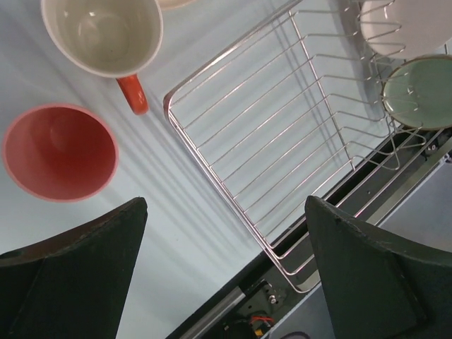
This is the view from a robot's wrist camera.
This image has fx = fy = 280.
Which way is the orange mug at <110, 38> from the gripper, left or right?
Left for the orange mug at <110, 38>.

Which way is the pink tumbler from the gripper, left or right?
Left for the pink tumbler.

Which way is the white shallow plate at <424, 20> from the gripper, left or right?
Right for the white shallow plate at <424, 20>.

If the end effector travels 13 cm straight along where it's pointed, does it stop short of the orange mug at <110, 38>?
yes

